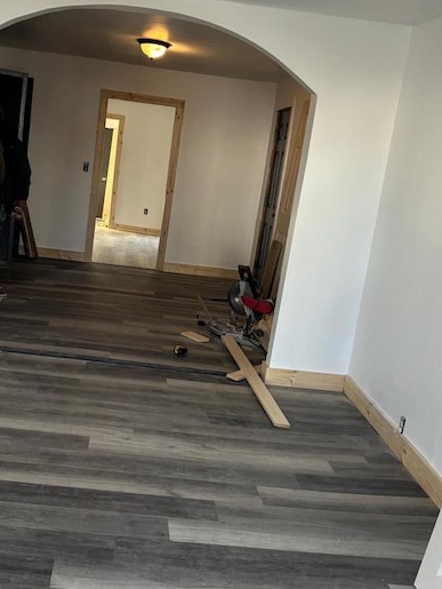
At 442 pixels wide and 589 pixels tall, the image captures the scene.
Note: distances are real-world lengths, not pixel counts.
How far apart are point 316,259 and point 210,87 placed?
16.2 feet

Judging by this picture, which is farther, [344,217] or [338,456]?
[344,217]

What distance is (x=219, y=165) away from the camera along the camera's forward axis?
367 inches

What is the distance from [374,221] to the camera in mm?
4982

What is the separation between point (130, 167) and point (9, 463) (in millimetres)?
10867

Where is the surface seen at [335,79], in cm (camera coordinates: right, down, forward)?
(77, -146, 477)

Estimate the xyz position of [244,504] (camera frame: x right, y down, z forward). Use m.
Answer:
(0.11, 0.98, 3.19)

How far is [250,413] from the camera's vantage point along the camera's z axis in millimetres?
4402

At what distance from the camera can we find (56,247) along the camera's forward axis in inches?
361

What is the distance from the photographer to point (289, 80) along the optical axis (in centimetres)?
836

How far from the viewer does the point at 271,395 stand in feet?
15.7

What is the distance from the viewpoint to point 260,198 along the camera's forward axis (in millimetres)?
9328

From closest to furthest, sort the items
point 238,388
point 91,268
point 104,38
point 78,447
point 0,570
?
point 0,570 → point 78,447 → point 238,388 → point 104,38 → point 91,268

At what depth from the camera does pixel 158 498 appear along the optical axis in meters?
3.12

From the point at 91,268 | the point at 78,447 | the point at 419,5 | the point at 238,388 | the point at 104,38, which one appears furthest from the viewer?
the point at 91,268

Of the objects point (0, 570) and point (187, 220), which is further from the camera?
point (187, 220)

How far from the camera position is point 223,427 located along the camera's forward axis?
411 cm

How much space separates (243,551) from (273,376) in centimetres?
234

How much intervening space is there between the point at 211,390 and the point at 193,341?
1235 millimetres

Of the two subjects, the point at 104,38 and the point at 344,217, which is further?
the point at 104,38

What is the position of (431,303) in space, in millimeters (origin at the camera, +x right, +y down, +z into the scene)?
(1178, 54, 3956)

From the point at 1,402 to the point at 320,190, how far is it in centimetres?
259

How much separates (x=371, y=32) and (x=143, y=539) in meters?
3.65
